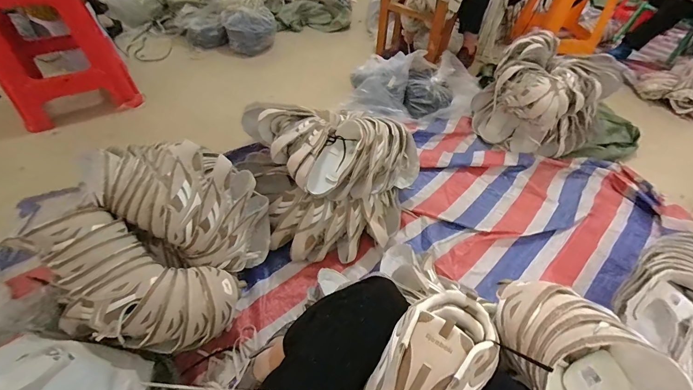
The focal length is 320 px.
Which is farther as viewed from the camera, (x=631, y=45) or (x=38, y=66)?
(x=631, y=45)

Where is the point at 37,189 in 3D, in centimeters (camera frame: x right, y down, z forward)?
(-118.5, -2.0, 126.7)

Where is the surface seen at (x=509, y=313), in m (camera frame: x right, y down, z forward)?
(0.242, 0.177, 0.477)

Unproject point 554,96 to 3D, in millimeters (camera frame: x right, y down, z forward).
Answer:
(686, -326, 1060)

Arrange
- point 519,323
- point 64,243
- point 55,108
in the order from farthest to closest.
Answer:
point 55,108 → point 64,243 → point 519,323

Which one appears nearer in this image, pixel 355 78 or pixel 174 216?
pixel 174 216

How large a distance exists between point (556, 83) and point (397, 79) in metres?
0.586

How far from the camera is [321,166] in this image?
0.927 m

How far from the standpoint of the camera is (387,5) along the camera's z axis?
4.860 feet

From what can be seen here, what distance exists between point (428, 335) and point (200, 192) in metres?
0.589

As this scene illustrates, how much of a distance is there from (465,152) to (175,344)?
3.557 feet

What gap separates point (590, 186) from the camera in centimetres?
115.6

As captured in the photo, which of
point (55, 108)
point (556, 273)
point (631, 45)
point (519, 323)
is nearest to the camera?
point (519, 323)

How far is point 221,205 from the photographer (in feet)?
2.482

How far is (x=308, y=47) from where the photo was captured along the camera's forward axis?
1913 mm

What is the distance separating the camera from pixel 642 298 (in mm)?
758

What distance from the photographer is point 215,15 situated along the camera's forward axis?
1.596 m

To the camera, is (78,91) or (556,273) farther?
(78,91)

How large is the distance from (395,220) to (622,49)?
6.038ft

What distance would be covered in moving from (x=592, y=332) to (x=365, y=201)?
586 millimetres

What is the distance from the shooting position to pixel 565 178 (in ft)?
3.882

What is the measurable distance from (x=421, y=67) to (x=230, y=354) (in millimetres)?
1359

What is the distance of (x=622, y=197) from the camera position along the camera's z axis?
3.760 feet
